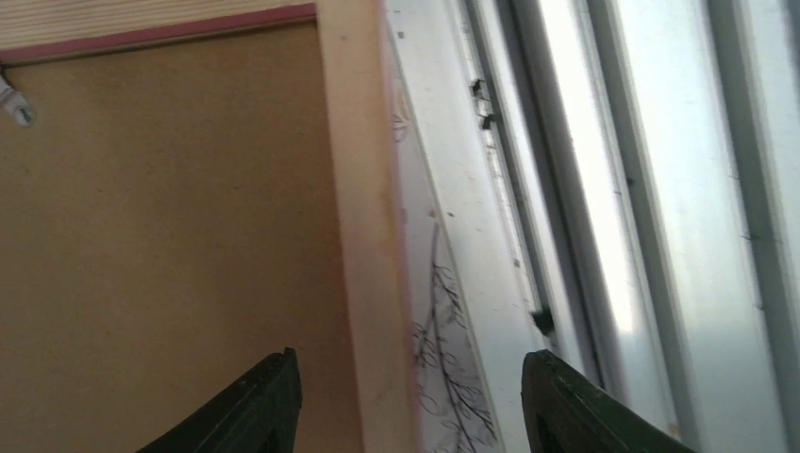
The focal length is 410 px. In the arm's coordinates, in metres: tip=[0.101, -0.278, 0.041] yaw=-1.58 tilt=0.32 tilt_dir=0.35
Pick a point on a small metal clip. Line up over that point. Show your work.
Small metal clip: at (21, 106)
Spot straight below the gripper: (422, 318)
Offset right in the picture ≈ -0.131 m
Offset up in the picture ≈ 0.070 m
Picture right, in the arm's axes = (cos(yaw), sin(yaw)) = (cos(-1.58), sin(-1.58)) = (-0.009, -1.000)
Picture up, in the arm's axes = (-sin(yaw), cos(yaw)) = (1.000, -0.009)
Move = offset right · picture right + offset up · picture up = -0.131 · (-0.009, -1.000) + 0.070 · (1.000, -0.009) = (0.071, 0.130) m
Target = tip + move = (0.101, -0.278) + (0.071, 0.130) = (0.172, -0.148) m
Distance to move = √(0.071² + 0.130²) = 0.148 m
Lined up before the move (within 0.02 m)? 0.148 ≥ 0.02, so no
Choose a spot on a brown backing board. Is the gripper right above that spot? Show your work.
Brown backing board: at (171, 249)
Spot straight below the gripper: (422, 318)
Offset right in the picture ≈ -0.082 m
Offset up in the picture ≈ 0.022 m
Picture right, in the arm's axes = (cos(yaw), sin(yaw)) = (cos(-1.58), sin(-1.58)) = (-0.009, -1.000)
Picture up, in the arm's axes = (-sin(yaw), cos(yaw)) = (1.000, -0.009)
Move = offset right · picture right + offset up · picture up = -0.082 · (-0.009, -1.000) + 0.022 · (1.000, -0.009) = (0.023, 0.082) m
Target = tip + move = (0.101, -0.278) + (0.023, 0.082) = (0.124, -0.196) m
Distance to move = √(0.023² + 0.082²) = 0.085 m
Lined up (within 0.02 m)? 0.085 ≥ 0.02, so no
